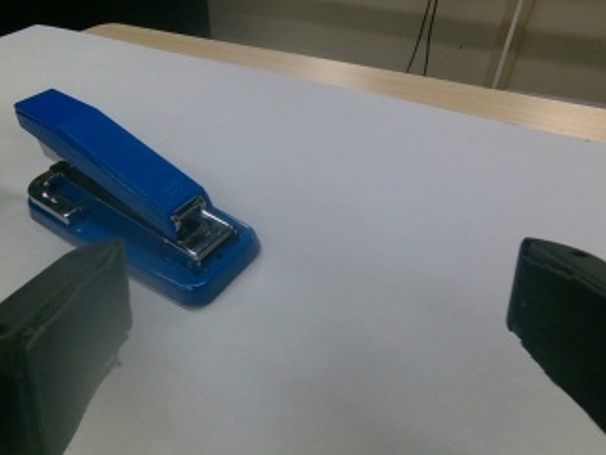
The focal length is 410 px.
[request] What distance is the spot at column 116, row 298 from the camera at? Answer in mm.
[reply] Around 83 mm.
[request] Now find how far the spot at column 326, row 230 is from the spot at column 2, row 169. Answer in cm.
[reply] Just about 21.6 cm.
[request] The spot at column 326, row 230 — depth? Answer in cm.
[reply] Around 21.0 cm.
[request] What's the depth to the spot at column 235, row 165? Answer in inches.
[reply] The depth is 10.0 in.
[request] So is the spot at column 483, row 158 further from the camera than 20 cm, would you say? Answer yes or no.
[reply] yes
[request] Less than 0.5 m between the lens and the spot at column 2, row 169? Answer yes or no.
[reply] yes
